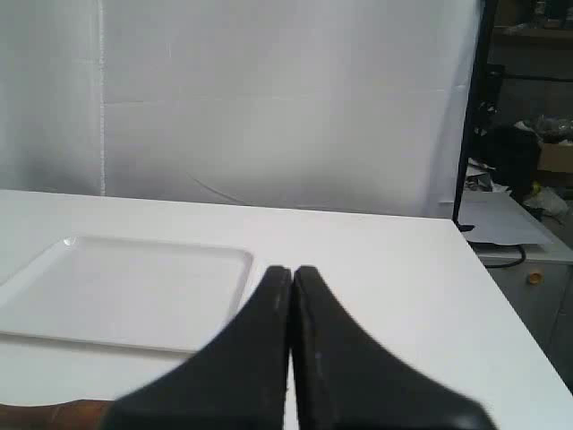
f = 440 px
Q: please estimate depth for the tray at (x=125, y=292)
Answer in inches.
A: 19.2
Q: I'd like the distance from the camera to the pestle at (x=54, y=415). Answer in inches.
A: 12.3
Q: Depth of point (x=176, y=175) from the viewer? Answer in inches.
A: 31.3
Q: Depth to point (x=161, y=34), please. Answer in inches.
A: 27.8
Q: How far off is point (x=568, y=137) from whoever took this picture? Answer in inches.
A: 124.1
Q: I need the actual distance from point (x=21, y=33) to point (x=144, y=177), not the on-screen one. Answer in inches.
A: 11.5
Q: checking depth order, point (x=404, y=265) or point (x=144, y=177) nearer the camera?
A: point (x=404, y=265)
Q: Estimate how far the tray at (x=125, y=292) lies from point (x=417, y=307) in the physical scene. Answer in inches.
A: 12.8
